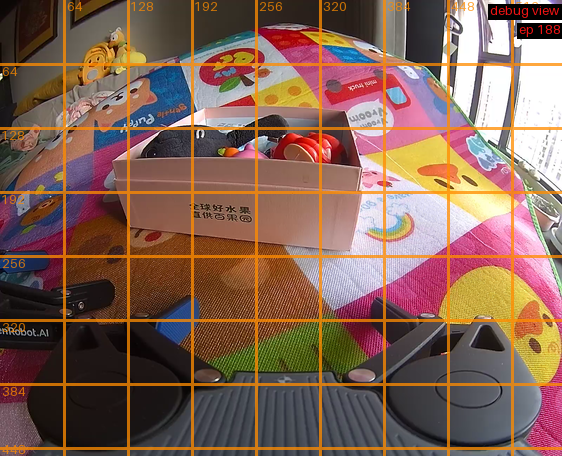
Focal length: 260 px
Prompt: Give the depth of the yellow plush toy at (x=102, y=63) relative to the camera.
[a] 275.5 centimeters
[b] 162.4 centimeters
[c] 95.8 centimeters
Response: c

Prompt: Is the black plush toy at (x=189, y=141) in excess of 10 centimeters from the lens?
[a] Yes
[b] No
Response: a

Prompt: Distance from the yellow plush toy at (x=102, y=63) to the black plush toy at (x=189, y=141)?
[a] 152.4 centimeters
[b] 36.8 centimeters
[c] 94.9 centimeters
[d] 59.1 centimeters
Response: a

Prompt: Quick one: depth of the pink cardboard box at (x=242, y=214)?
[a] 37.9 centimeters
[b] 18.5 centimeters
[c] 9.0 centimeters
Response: b

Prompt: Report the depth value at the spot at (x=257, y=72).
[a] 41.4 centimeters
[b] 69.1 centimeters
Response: a

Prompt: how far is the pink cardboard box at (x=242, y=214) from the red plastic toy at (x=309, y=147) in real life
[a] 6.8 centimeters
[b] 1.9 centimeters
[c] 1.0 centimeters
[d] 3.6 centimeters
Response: a

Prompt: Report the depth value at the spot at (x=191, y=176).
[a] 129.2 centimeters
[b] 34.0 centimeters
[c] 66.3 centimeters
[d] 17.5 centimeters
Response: d

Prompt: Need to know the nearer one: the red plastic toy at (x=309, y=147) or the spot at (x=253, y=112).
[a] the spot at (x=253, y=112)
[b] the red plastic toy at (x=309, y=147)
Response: b

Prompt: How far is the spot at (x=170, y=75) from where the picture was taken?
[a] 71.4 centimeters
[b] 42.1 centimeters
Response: b

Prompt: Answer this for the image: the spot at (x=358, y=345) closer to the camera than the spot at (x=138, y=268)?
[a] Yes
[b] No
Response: a

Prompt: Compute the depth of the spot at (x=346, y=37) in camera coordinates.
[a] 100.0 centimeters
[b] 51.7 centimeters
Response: b

